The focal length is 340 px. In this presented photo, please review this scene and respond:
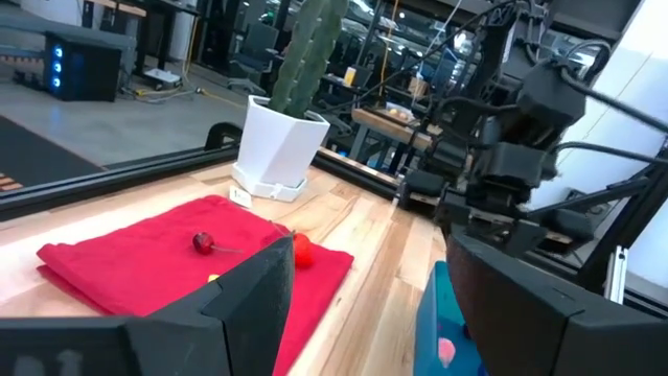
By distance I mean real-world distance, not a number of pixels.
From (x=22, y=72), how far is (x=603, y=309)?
384.5 centimetres

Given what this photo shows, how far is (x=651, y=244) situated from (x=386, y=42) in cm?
370.5

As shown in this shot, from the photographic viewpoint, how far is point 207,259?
0.367 m

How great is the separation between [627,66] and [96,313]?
17.303 feet

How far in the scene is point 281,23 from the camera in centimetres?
483.3

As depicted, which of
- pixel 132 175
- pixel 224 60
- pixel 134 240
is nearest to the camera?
pixel 134 240

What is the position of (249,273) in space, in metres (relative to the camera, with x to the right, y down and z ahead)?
(-0.020, 0.020, 0.078)

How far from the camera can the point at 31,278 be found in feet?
0.919

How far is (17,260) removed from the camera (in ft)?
0.953

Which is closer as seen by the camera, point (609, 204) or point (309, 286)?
point (309, 286)

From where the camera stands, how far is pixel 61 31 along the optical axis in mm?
2646

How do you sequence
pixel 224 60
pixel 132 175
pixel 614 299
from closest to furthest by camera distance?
pixel 132 175
pixel 614 299
pixel 224 60

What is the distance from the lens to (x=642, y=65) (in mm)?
3733

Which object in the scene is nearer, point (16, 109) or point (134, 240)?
point (134, 240)

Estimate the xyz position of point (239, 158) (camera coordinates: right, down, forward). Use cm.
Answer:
(-15.6, -4.9, 56.5)

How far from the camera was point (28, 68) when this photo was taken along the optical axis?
275.5cm

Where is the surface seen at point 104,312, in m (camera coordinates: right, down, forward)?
(-0.185, 0.101, 0.271)

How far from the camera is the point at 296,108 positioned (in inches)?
21.53

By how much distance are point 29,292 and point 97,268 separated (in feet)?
0.151

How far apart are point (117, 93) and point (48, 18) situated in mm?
715

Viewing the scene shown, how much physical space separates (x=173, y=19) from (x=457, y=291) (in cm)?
464.0

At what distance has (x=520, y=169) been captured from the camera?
0.318 m
